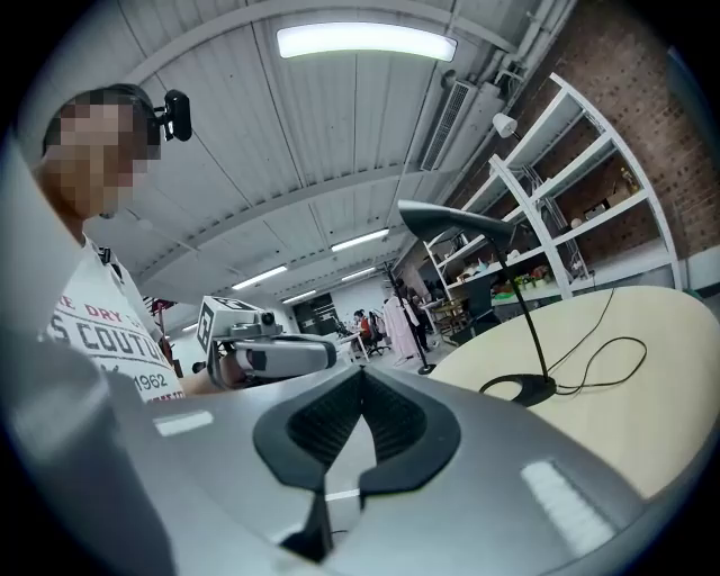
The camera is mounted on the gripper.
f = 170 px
(1) What's the distance between point (267, 248) and point (424, 271)? Measure in cm. Write numbers in words.
Solution: Three hundred sixty-one centimetres.
(2) State how much farther from the camera point (221, 253) is than point (491, 269). Measure in cm. Write numbers in words.
Solution: Sixty-two centimetres.
(3) Distance of point (467, 318) from the lens? Measure in cm. Write numbers in words.
Solution: Two hundred seventy-two centimetres.
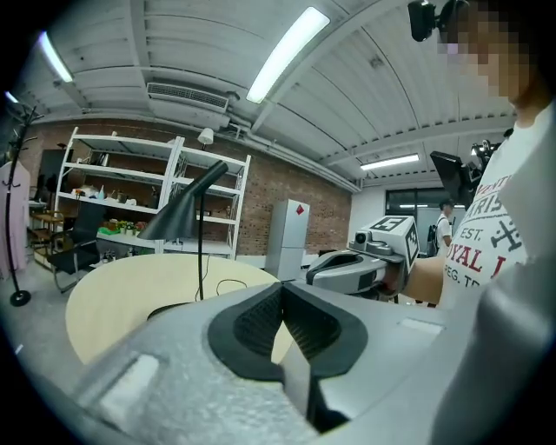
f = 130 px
(4) What's the distance between point (294, 202) and point (260, 159)? Measure in cm. Write numbers in words.
Solution: One hundred fifteen centimetres.
(5) Distance of point (262, 122) from the lens? Measure in cm. Write numbers in words.
Solution: Two hundred four centimetres.
